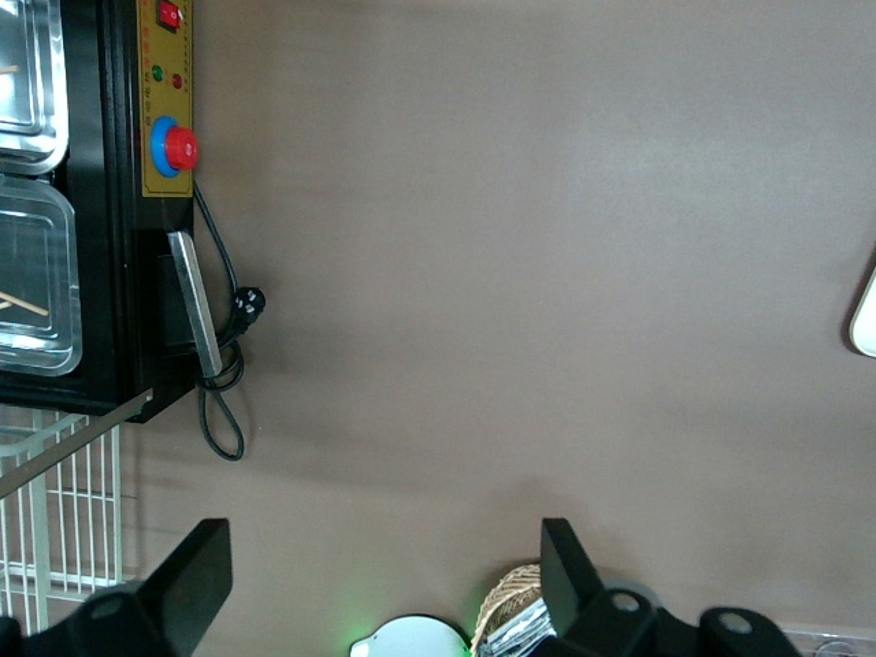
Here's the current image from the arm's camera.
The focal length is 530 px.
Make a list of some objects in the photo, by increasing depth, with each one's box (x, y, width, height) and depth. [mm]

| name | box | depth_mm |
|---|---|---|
| black electric machine | [0, 0, 200, 420] | 449 |
| clear plastic tray | [0, 175, 82, 201] | 495 |
| wicker basket | [471, 564, 70, 93] | 646 |
| white wire basket | [0, 407, 123, 228] | 703 |

